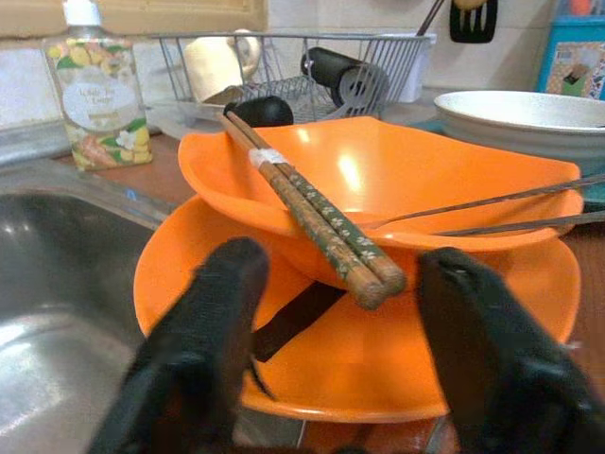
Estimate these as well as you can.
Compute the depth of point 337,250 in camera coordinates. Give it in mm.
Answer:
99 mm
From the camera, how far is the dark flat strip seen at 292,322 in mm?
Answer:
167 mm
What's the range from the camera to point 108,148 in mm?
Answer:
373 mm
How far does the camera sit from point 572,148 in mm?
Answer:
265 mm
Relative to the camera, is point 92,266 nearer than point 242,146?
Answer:
no
What is the distance between the camera and point 102,45 in mm?
Answer:
341 mm
Range to point 328,65 in mm?
Answer:
572 mm
